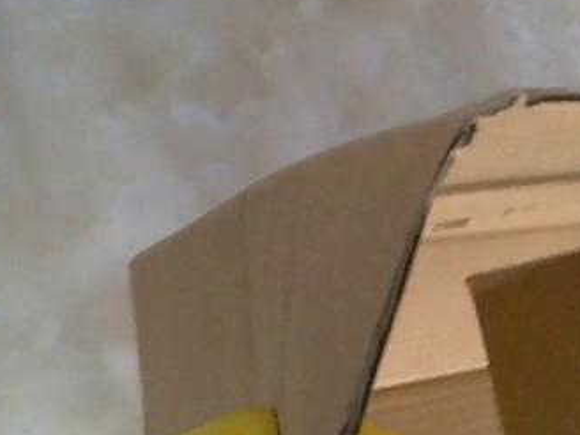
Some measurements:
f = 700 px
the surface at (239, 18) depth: 0.263 m.
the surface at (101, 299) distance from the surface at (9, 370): 0.031 m.
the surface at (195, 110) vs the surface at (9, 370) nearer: The surface at (9, 370).
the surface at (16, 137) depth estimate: 0.210 m.
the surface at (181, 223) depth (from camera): 0.222 m.
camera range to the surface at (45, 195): 0.207 m.
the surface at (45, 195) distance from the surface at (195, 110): 0.060 m.
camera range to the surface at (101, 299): 0.203 m.
